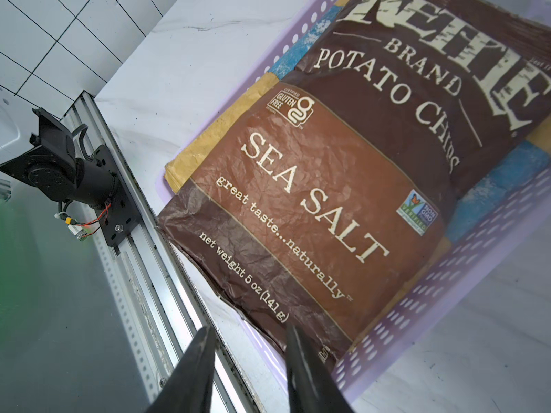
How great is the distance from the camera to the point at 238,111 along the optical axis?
21.7 centimetres

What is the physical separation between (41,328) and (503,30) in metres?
0.634

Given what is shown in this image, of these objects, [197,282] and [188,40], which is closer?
[197,282]

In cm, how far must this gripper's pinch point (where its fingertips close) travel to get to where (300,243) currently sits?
7.6

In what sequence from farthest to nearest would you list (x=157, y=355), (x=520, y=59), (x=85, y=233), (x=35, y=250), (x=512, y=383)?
(x=35, y=250)
(x=85, y=233)
(x=157, y=355)
(x=512, y=383)
(x=520, y=59)

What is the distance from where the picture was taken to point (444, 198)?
16.5cm

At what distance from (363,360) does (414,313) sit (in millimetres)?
46

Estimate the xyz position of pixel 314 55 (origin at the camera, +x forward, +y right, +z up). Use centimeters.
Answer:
(18.3, 2.9, 10.8)

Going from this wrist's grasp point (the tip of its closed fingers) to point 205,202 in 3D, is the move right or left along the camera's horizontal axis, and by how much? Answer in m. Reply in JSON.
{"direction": "left", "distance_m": 0.043}

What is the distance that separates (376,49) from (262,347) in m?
0.212

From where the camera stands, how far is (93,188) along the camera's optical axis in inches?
13.30

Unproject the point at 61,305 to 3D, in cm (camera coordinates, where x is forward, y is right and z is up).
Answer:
(34.6, -35.8, -15.5)

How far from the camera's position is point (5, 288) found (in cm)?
39.9

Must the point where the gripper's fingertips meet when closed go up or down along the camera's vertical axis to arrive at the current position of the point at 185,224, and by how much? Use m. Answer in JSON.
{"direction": "up", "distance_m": 0.038}

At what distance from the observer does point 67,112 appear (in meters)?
0.517

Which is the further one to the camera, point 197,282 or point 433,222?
point 197,282

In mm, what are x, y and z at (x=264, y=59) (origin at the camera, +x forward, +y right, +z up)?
(252, -13, 150)

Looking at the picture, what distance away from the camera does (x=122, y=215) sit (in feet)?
1.153

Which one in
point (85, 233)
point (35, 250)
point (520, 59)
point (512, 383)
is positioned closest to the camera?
point (520, 59)

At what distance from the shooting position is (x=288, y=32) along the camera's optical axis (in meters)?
0.254

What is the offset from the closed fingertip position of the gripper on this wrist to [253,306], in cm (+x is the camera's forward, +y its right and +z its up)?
(6.7, -0.6, -1.5)

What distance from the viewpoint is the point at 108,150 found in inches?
16.41

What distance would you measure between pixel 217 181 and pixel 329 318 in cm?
11.9

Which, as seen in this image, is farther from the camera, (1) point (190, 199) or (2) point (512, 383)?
(2) point (512, 383)

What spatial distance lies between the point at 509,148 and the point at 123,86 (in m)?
0.609

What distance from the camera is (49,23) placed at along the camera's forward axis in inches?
16.16

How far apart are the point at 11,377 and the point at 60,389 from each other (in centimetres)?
12.9
